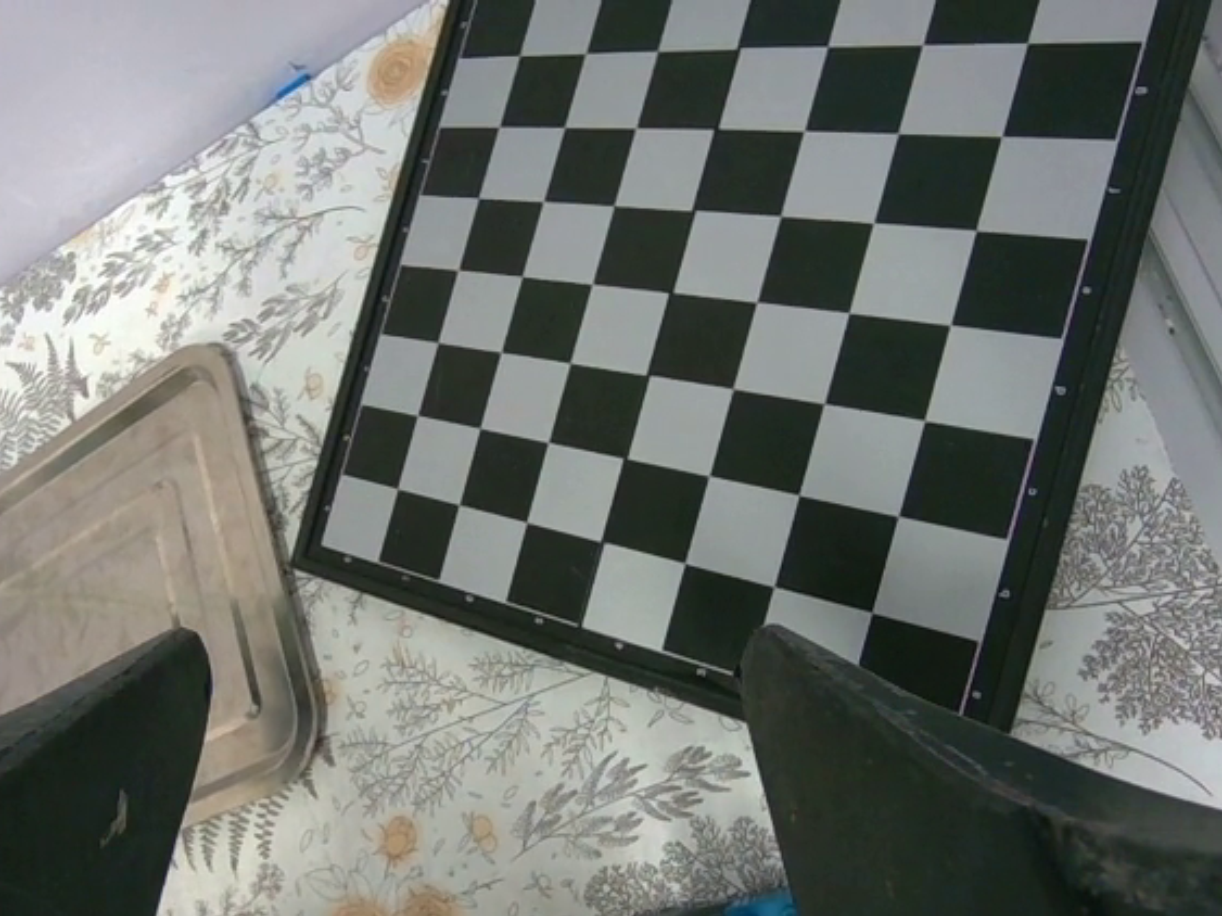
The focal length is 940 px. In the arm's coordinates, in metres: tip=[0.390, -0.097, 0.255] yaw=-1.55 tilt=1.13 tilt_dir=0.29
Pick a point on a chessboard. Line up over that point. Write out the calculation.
Chessboard: at (760, 244)
Going straight down, the gripper lands at: (797, 683)
Gap right in the picture ≈ 0.003 m
Gap up in the picture ≈ 0.172 m
Picture right, in the arm's axes = (cos(yaw), sin(yaw)) = (cos(-1.55), sin(-1.55)) = (0.021, -1.000)
Picture up, in the arm's axes = (-sin(yaw), cos(yaw)) = (1.000, 0.021)
Move = gap right * picture right + gap up * picture up = 0.003 * (0.021, -1.000) + 0.172 * (1.000, 0.021) = (0.172, 0.001) m
New position = tip + move = (0.390, -0.097) + (0.172, 0.001) = (0.562, -0.096) m
Length of the move = sqrt(0.172^2 + 0.001^2) = 0.172 m
Lined up already (within 0.02 m)? 0.172 >= 0.02, so no
